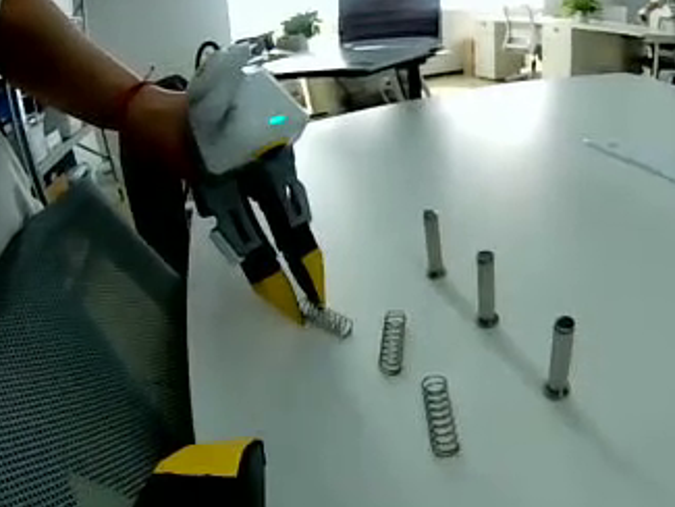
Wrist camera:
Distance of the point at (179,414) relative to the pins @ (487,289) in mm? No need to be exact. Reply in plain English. The segment joining the pins @ (487,289) and the point at (179,414) has a length of 251 mm.
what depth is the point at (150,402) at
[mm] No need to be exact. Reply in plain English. The camera sees the point at (150,402) at a depth of 304 mm.
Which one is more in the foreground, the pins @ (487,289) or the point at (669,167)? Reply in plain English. Comparing how far the pins @ (487,289) and the point at (669,167) are from the camera, the nearer is the pins @ (487,289).
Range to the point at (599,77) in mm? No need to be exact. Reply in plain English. From the lens, the point at (599,77) is about 966 mm away.
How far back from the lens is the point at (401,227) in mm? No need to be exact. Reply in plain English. From the lens, the point at (401,227) is about 443 mm away.
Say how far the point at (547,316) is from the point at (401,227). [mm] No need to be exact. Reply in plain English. The straight-line distance between the point at (547,316) and the point at (401,227) is 190 mm.
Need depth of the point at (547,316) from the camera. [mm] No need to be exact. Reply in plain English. The point at (547,316) sits 290 mm from the camera.
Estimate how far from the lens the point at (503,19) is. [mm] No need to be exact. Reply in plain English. The photo places the point at (503,19) at a depth of 3831 mm.
